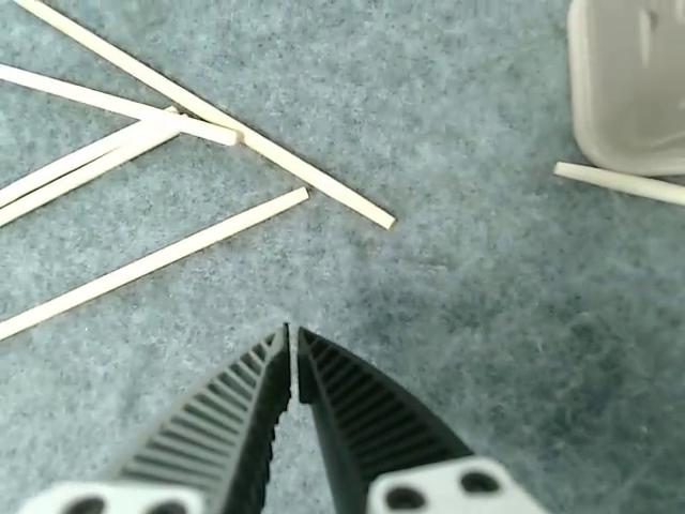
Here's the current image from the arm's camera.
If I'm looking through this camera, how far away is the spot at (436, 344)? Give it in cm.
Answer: 18.3 cm
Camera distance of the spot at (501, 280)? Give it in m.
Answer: 0.179 m
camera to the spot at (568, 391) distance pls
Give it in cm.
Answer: 17.7 cm
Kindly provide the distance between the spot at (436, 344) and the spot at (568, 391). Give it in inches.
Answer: 1.9 in
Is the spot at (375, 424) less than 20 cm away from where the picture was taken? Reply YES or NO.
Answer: YES
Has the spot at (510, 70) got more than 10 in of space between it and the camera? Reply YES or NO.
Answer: NO
